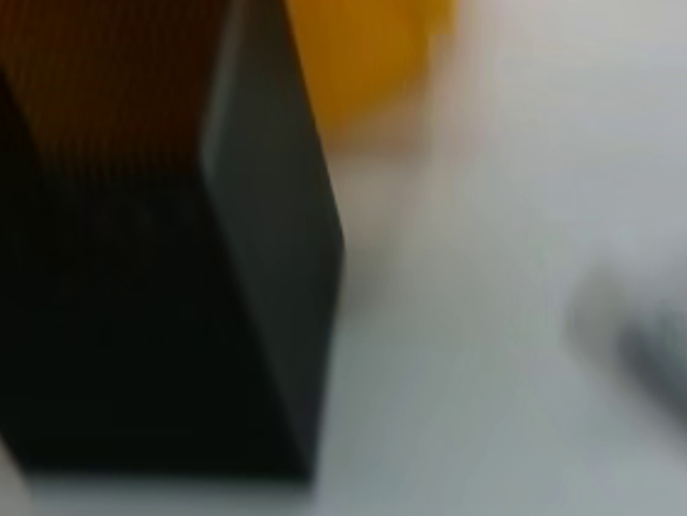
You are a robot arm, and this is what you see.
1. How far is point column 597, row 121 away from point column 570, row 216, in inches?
About 1.1 inches apart.
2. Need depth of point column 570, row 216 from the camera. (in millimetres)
It's roughly 346 millimetres from the lens.
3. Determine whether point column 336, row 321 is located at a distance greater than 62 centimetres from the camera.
No.
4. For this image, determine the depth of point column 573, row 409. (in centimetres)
Looks like 31.7 centimetres.
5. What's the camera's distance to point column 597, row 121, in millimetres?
The depth is 362 millimetres.
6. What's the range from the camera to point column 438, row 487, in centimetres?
Estimated at 31.1 centimetres.
